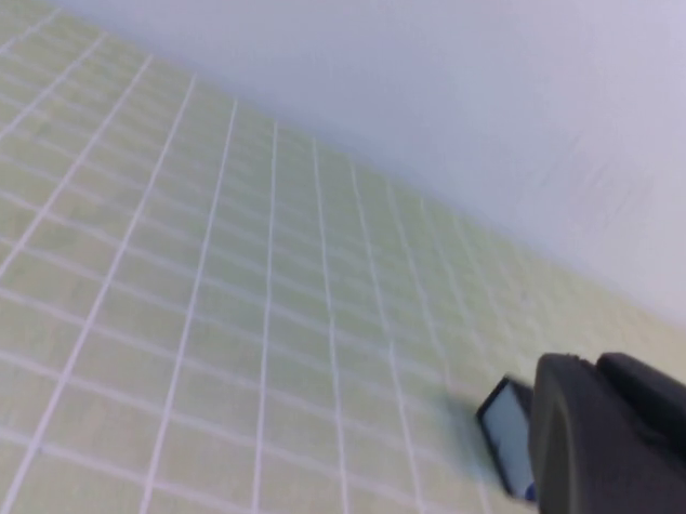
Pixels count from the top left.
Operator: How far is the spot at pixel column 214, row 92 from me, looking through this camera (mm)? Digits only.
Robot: 775
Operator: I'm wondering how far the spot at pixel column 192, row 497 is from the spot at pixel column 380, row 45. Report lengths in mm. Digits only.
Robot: 582
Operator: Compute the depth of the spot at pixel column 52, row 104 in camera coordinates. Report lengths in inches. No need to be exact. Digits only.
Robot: 21
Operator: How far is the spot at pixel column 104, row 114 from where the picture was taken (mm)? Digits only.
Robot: 576
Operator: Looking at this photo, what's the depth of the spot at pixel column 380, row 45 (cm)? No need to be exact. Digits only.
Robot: 75
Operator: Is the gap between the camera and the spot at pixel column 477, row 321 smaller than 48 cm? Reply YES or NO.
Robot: NO
